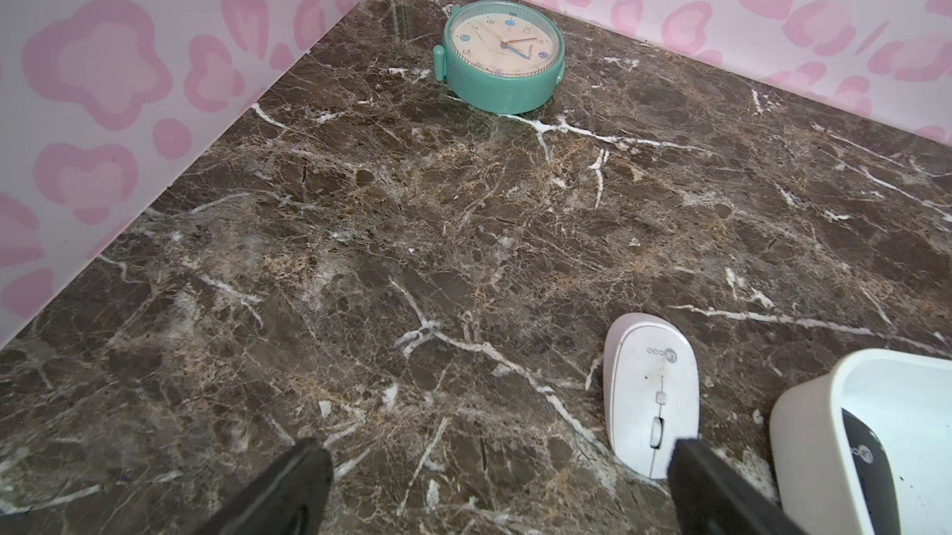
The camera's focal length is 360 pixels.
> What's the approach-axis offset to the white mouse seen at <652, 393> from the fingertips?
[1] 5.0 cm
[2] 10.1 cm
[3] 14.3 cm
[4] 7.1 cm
2
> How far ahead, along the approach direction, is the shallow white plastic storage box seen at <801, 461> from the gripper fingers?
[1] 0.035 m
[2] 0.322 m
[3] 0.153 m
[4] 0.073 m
4
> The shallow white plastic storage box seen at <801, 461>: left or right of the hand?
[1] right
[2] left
1
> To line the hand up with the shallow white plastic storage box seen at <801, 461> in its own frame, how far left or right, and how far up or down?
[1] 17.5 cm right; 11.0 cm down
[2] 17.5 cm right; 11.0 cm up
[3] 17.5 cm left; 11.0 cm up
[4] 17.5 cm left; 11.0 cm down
1
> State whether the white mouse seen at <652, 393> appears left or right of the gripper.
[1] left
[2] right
2
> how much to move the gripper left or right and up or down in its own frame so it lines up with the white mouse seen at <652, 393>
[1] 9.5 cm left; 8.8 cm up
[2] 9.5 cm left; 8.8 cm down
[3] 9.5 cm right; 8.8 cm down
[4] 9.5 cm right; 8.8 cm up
3
